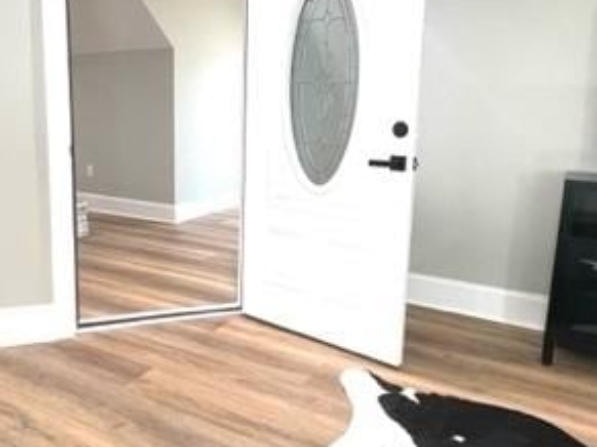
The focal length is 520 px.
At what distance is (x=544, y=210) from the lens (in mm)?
2849

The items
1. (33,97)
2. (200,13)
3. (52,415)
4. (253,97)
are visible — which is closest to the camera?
(52,415)

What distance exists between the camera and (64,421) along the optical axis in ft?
6.08

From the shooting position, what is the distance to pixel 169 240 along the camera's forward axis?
4.29 meters

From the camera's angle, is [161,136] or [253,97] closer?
[253,97]

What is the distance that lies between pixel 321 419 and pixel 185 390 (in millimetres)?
555

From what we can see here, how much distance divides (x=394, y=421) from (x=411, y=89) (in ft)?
4.17

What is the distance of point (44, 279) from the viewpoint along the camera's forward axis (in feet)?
7.88

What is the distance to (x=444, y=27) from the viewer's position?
116 inches

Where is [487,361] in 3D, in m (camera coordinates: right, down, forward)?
(0.84, 0.63, 2.55)

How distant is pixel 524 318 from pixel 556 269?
61cm

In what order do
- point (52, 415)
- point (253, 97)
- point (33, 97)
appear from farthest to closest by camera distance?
point (253, 97)
point (33, 97)
point (52, 415)

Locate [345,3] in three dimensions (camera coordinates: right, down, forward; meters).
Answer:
(0.20, -0.99, 2.33)

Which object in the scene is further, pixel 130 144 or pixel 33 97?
pixel 130 144

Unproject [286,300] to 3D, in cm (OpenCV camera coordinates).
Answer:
(-8, 38, 269)

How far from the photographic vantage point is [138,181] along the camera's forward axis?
4988mm

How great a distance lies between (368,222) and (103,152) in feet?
11.9

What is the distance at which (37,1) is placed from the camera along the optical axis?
216 centimetres

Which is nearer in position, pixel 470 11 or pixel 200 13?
pixel 470 11

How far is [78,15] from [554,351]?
4486 millimetres

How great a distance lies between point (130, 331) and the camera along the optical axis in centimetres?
260

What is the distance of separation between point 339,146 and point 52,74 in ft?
4.41

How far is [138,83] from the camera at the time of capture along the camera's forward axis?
15.6 feet
